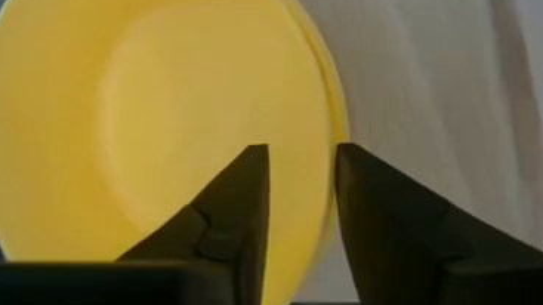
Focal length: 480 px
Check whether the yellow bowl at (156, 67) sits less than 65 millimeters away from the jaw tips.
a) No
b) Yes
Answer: a)
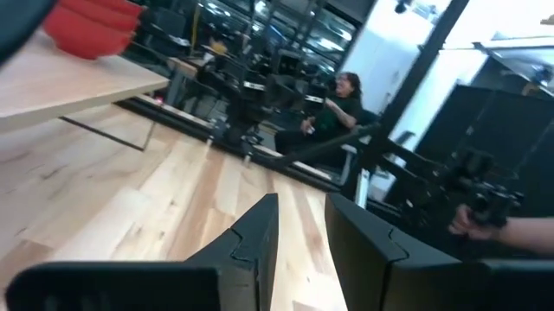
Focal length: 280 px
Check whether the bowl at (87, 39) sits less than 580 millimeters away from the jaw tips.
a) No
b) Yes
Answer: b)
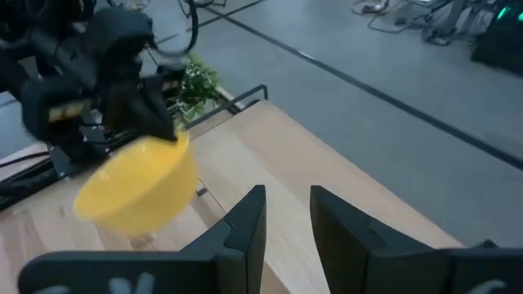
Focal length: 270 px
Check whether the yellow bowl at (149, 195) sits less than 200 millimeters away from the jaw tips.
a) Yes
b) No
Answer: a)
